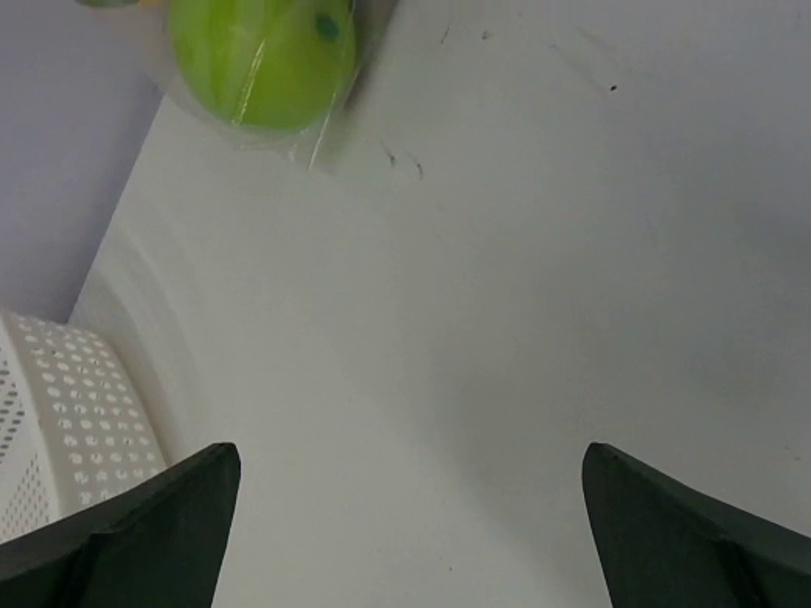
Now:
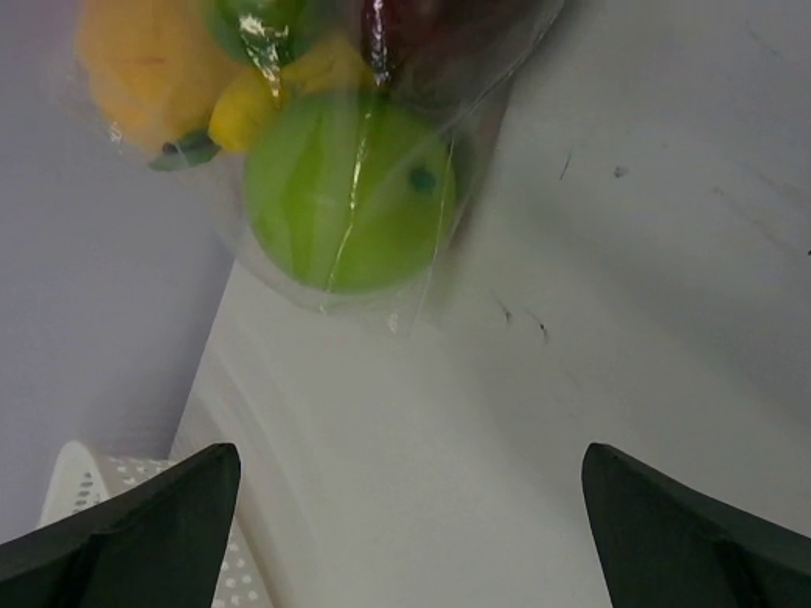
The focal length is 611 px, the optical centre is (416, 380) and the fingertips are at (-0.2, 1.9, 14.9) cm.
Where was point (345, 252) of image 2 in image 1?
[255, 85]
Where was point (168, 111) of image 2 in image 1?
out of view
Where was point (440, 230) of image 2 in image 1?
[339, 79]
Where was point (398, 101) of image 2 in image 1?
out of view
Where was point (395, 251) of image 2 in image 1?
[298, 89]
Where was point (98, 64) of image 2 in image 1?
out of view
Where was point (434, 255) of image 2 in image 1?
[332, 100]
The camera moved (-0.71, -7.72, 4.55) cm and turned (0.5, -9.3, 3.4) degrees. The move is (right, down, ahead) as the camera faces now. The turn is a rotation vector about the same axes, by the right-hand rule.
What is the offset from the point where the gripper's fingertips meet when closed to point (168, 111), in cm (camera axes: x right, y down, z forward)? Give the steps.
Match in image 1: out of view, so can't triangulate
Estimated depth ≈ 25.2 cm
Right of the camera ≈ -10.4 cm
Down from the camera ≈ -11.2 cm
From the fingertips = (right, down, depth) - fingertips = (-10.4, -11.2, 25.2) - (-0.2, 1.9, 14.9) = (-10.2, -13.1, 10.3) cm
Would the fingertips close on that exact spot? no
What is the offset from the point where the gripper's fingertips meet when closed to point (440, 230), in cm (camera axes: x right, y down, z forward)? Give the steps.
Match in image 1: (339, 79)
Lens distortion: small
Corrected for the turn = (339, 79) rotated by (-0.5, 9.3, -3.4) degrees = (421, 91)
Parallax in y = 91 - 230 = -139 px
Pixels from centre = 91 - 380 = -289 px
Depth = (focal length · move down - pixels from centre · move ahead) / parallax = (611 · (-7.72) - (-289) · 4.55) / (-139) = (-4716.92 - (-1314.95)) / (-139) = -3401.97 / (-139) = 24.5 cm
Right of the camera = (x - centre x) · depth / focal length = (440 - 416) · 24.5 / 611 = 1.0 cm
Down from the camera = (y - centre y) · depth / focal length = (230 - 380) · 24.5 / 611 = -6.0 cm
From the fingertips = (right, down, depth) - fingertips = (1.0, -6.0, 24.5) - (-0.2, 1.9, 14.9) = (1.2, -7.9, 9.6) cm
Would the fingertips close on that exact spot? no
